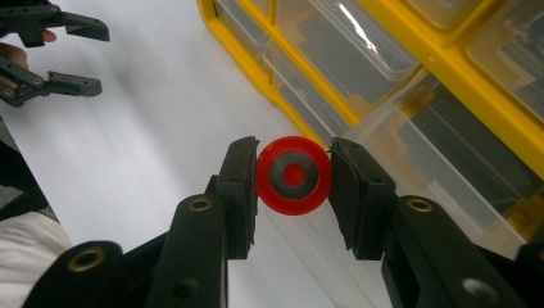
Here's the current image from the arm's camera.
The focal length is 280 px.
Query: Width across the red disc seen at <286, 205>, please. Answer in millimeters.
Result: 23
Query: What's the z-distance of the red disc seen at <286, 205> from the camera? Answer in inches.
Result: 3.4
